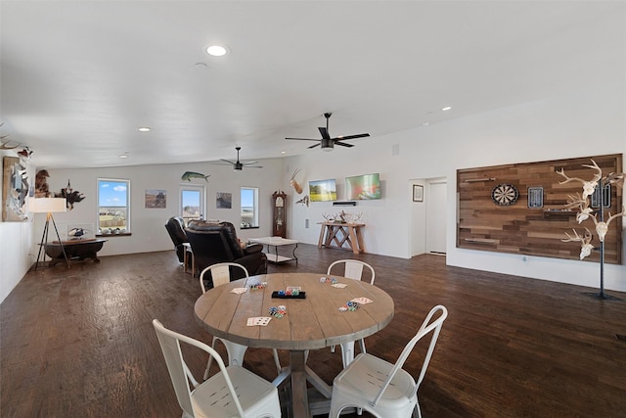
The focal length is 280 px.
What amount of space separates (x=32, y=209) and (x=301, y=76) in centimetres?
582

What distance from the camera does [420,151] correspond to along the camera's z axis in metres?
6.67

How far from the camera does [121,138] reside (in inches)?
171

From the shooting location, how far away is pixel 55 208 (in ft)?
18.2

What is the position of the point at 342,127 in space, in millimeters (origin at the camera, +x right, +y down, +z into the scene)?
(578, -1572, 5504)

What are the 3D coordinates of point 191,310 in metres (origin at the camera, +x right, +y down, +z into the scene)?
(-1.54, 1.29, 3.60)

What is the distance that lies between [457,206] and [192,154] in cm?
604

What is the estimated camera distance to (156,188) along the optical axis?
824 cm

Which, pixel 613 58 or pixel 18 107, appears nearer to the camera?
pixel 18 107

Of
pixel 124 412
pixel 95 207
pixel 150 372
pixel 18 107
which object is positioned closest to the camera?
pixel 124 412

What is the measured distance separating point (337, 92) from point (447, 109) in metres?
2.34

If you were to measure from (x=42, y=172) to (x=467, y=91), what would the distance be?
8.69 m

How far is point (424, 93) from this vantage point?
158 inches

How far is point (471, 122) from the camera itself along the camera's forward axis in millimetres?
5691

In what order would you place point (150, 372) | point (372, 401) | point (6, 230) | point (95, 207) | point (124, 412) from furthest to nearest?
1. point (95, 207)
2. point (6, 230)
3. point (150, 372)
4. point (124, 412)
5. point (372, 401)

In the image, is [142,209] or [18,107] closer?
[18,107]

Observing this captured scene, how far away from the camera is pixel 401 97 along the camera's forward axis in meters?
4.11

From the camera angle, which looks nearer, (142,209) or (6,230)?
(6,230)

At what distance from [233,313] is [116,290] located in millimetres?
3903

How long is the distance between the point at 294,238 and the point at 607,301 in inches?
324

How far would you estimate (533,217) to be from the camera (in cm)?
498

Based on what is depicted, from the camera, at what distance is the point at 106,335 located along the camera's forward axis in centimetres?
286

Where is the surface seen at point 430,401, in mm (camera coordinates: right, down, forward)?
(785, 1283, 1892)
